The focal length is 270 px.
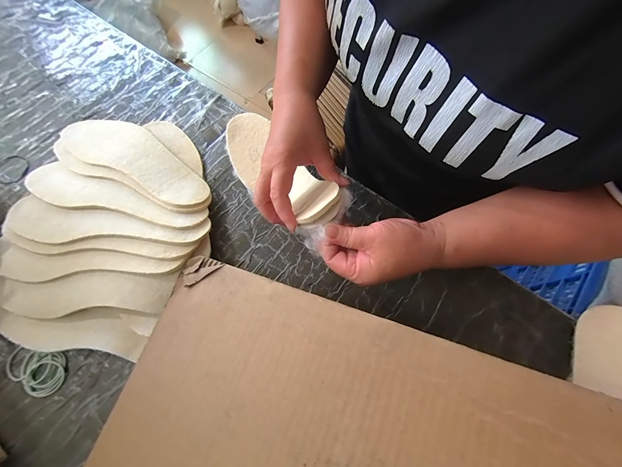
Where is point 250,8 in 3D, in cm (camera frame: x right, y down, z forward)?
(-26.6, -98.6, 116.8)

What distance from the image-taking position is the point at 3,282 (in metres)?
0.345

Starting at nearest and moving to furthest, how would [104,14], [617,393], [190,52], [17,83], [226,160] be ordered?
[617,393] < [226,160] < [17,83] < [104,14] < [190,52]

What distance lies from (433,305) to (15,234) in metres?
0.558

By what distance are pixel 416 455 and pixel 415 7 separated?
323 mm

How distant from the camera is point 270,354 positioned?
0.846 feet

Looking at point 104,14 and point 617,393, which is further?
point 104,14

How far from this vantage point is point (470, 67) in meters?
0.187

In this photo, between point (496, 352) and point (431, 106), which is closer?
point (431, 106)

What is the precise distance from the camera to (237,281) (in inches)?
11.88

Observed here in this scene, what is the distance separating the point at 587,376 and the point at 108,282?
549mm

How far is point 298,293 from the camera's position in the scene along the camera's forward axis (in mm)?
271

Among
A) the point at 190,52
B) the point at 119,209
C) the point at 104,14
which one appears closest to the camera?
the point at 119,209

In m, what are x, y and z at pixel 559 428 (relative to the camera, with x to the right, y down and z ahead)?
(0.163, 0.127, 0.174)

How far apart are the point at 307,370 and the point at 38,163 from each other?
0.536 metres

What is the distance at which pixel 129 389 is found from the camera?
0.295m

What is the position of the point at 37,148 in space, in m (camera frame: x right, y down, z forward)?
(-0.453, -0.142, 0.442)

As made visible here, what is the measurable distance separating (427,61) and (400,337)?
0.734 feet

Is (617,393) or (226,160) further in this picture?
(226,160)

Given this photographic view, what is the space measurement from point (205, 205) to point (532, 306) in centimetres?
45.2

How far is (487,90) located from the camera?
18.3 centimetres

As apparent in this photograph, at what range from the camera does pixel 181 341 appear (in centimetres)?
29.5

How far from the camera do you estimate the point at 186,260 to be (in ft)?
1.101
